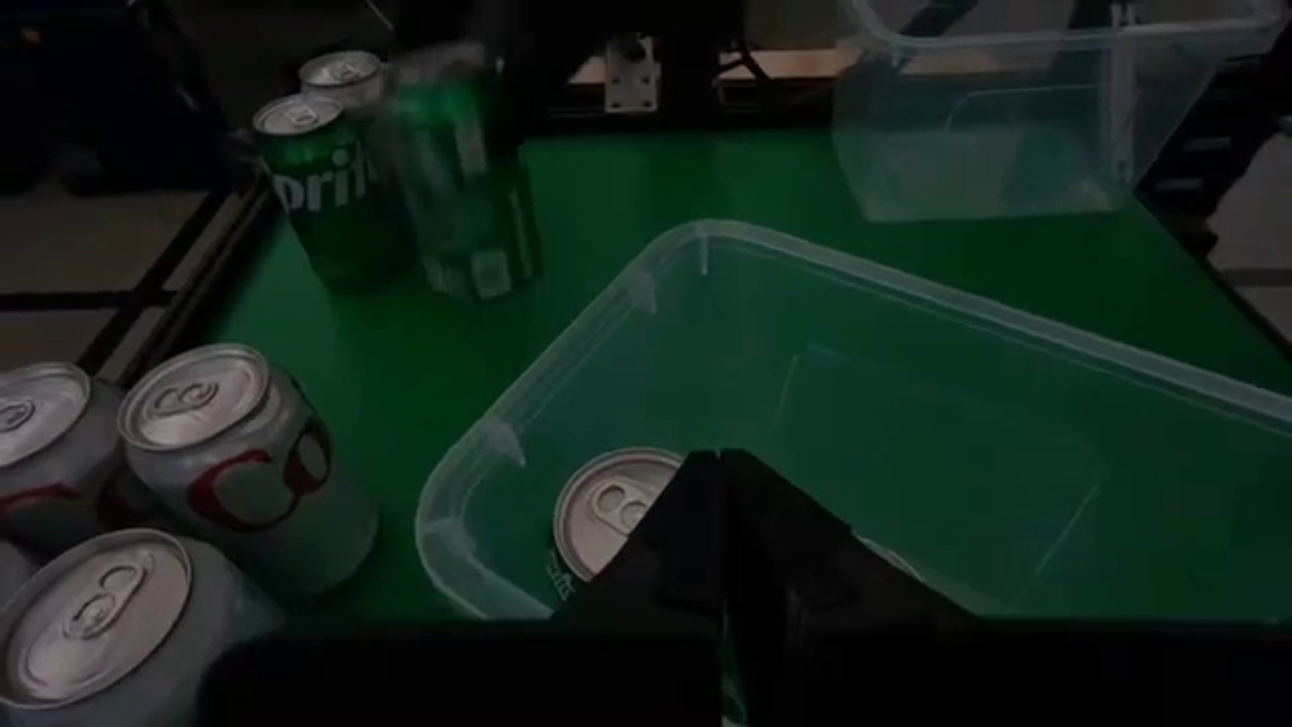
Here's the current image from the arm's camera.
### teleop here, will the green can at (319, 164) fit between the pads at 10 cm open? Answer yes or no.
yes

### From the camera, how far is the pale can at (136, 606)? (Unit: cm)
20.2

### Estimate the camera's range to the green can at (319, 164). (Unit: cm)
40.9

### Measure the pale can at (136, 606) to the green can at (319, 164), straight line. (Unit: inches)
11.6

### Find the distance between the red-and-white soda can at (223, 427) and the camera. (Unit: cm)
24.7

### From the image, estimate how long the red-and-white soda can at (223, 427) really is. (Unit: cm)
12.8

